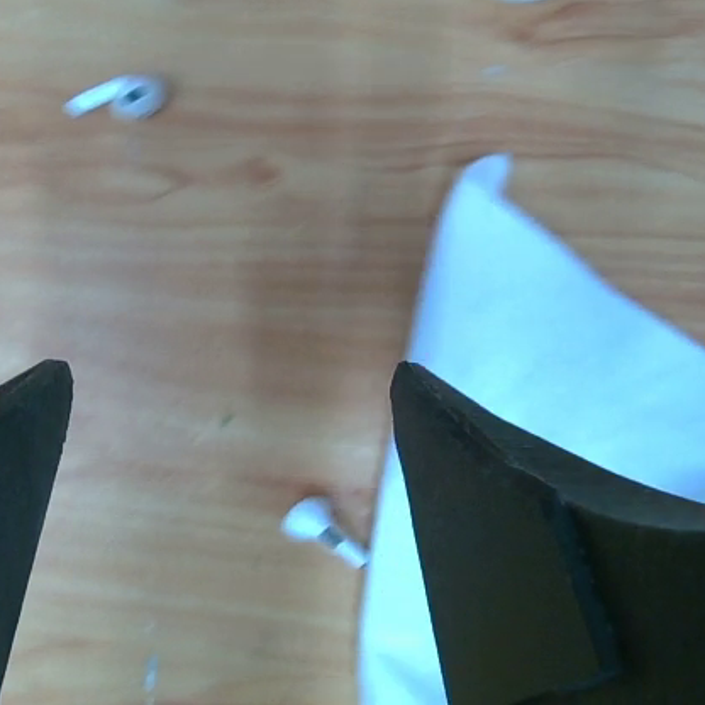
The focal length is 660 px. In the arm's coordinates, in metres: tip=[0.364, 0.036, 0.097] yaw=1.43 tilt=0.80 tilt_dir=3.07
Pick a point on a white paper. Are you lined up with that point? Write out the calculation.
White paper: pixel (521, 324)
Spot straight below the gripper: (256, 333)
Error right in the image ~ 0.088 m
Error up in the image ~ 0.005 m
Image right, in the arm's axes = (cos(yaw), sin(yaw)) = (cos(1.43), sin(1.43)) = (0.140, 0.990)
Image up, in the arm's axes = (-sin(yaw), cos(yaw)) = (-0.990, 0.140)
Move = error right * image right + error up * image up = 0.088 * (0.140, 0.990) + 0.005 * (-0.990, 0.140) = (0.007, 0.088) m
Goal = tip + move = (0.364, 0.036) + (0.007, 0.088) = (0.371, 0.124) m
Length of the move = sqrt(0.007**2 + 0.088**2) = 0.088 m
Lined up (within 0.02 m)? 0.088 >= 0.02, so no
